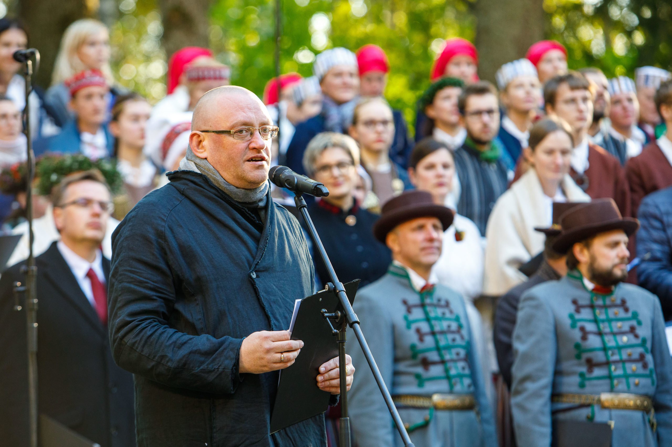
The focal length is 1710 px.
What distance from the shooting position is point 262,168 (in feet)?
22.4

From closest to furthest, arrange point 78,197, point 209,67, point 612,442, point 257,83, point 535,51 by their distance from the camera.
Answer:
point 612,442 → point 78,197 → point 209,67 → point 535,51 → point 257,83

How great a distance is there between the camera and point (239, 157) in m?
6.78

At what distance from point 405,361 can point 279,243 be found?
11.7ft

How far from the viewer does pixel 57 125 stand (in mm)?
16937

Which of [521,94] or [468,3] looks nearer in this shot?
[521,94]

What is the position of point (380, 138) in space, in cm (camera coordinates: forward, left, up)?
(1468, -38, 73)

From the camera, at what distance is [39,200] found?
44.8 ft

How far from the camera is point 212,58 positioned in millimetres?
17594

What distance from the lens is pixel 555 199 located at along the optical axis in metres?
13.3

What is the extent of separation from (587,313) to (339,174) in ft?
8.54

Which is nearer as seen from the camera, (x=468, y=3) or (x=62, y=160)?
(x=62, y=160)

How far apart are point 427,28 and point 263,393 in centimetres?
3142

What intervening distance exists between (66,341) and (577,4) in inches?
810

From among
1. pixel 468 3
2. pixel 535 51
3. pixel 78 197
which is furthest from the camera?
pixel 468 3

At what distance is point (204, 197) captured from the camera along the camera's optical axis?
6785mm

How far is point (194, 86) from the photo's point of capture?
16000 millimetres

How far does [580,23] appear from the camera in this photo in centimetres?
3041

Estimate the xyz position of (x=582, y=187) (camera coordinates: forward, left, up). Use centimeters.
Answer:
(1413, -204, 29)

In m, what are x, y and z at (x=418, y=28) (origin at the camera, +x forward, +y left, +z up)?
(37.62, -1.81, 4.29)

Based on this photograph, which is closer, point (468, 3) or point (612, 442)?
point (612, 442)

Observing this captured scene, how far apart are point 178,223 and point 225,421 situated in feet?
2.61

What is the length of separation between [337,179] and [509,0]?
11.7 meters
